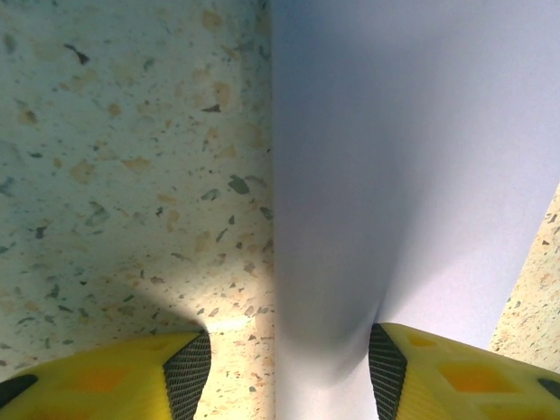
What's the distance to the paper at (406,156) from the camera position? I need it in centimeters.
7.9 centimeters.
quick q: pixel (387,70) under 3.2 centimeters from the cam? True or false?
False.
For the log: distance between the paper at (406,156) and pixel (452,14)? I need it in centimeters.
2.9 centimeters.
